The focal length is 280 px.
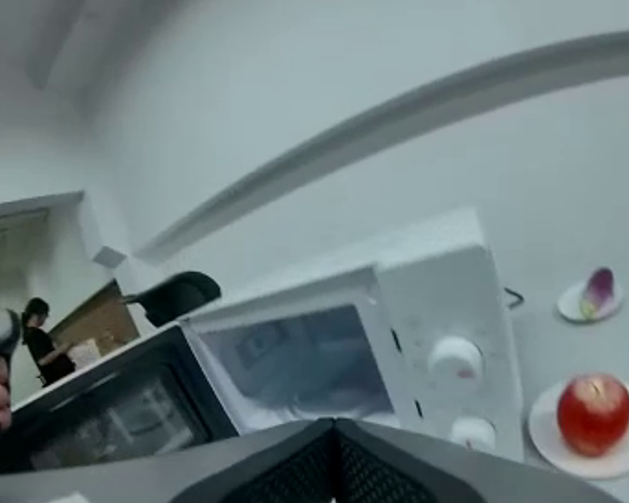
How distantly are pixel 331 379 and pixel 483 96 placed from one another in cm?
127.2

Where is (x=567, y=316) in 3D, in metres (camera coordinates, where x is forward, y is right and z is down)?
(0.376, 0.460, 0.107)

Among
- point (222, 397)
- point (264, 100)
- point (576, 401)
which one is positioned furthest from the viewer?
point (264, 100)

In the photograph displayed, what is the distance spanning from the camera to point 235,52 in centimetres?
135.5

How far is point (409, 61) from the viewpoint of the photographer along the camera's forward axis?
100.6 centimetres

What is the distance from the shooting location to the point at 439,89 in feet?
3.447

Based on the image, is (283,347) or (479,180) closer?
(283,347)

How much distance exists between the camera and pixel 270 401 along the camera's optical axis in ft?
1.507

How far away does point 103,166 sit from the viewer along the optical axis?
6.984 ft

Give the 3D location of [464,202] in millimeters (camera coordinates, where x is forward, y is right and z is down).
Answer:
(1140, 669, -233)

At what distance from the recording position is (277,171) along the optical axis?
154.4 cm

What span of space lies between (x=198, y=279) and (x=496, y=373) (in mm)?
764

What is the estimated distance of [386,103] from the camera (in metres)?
1.099

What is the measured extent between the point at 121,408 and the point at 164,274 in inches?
86.61

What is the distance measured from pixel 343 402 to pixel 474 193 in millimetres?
1105

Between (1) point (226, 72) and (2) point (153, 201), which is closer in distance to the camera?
(1) point (226, 72)

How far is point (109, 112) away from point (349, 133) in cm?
206.5

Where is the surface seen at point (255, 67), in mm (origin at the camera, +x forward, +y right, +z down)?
(1322, -314, -952)

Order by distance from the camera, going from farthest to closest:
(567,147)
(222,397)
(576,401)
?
1. (567,147)
2. (222,397)
3. (576,401)

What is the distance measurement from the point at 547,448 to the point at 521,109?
1.288m

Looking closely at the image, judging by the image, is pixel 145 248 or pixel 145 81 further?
pixel 145 248

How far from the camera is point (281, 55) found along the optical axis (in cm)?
125.1

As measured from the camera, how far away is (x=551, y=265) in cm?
98.6
